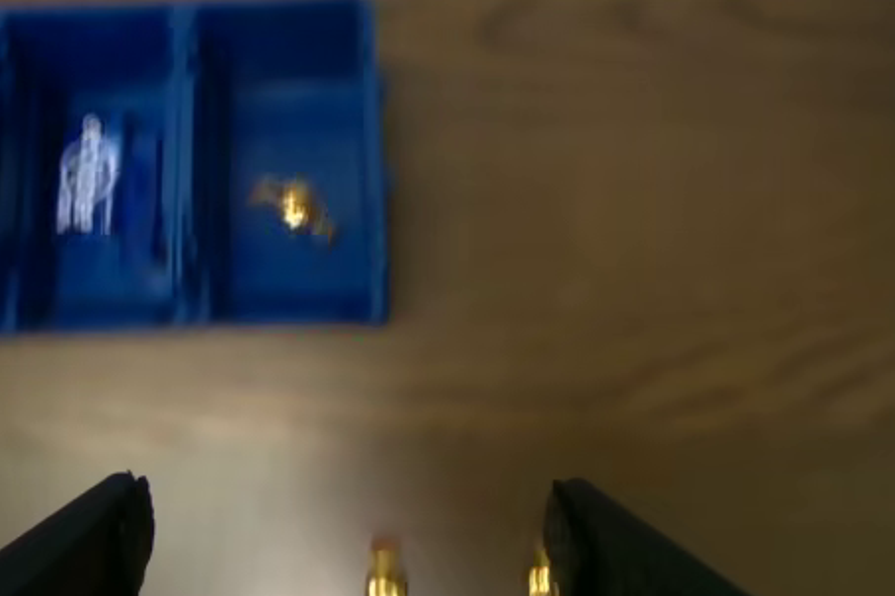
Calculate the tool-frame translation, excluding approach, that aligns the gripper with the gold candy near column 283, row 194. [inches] 2.0 in to the left / 2.6 in down
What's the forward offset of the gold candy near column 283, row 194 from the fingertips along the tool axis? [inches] 11.6 in
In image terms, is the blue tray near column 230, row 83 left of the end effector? yes
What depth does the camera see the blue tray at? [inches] 15.3 in
